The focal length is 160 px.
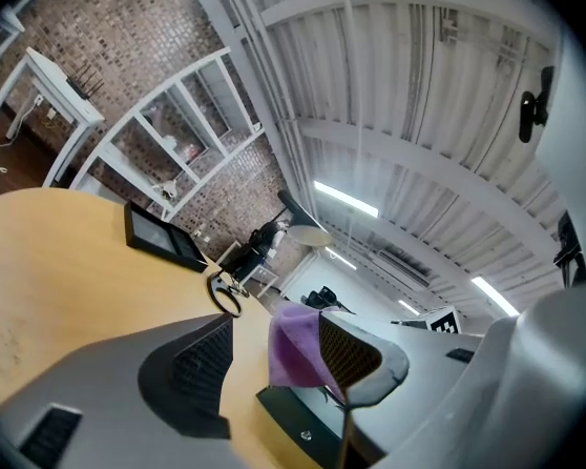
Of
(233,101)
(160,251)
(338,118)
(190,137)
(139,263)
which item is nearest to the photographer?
(139,263)

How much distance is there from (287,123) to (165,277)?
2.621 metres

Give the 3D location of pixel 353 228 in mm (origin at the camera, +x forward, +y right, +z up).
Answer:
(4037, 1577, 147)

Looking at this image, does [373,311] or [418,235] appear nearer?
[418,235]

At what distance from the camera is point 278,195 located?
0.683 m

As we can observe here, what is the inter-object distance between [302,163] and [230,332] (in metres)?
3.067

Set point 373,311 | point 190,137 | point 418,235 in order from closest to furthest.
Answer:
point 190,137
point 418,235
point 373,311

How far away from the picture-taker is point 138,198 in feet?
4.703

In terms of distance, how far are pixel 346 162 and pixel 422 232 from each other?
1893 millimetres

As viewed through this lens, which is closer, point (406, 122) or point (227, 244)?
point (406, 122)

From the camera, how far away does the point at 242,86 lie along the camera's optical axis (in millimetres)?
1659

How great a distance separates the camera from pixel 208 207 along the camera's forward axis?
7.672 ft

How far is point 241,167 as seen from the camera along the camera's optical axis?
95.65 inches

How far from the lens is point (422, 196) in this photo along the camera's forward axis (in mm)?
1992

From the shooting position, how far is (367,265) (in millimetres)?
4706

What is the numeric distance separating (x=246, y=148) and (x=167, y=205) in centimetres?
158.3

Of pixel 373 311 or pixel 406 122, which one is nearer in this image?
pixel 406 122

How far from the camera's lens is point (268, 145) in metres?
2.595

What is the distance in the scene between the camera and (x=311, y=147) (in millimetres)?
2786

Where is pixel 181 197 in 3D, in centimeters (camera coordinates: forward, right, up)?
(188.7, -156.3, 52.5)

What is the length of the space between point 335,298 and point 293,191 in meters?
2.557

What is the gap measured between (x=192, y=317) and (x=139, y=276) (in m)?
0.156

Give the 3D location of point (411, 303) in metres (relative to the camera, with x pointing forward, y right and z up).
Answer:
(4.004, 3.557, -2.053)
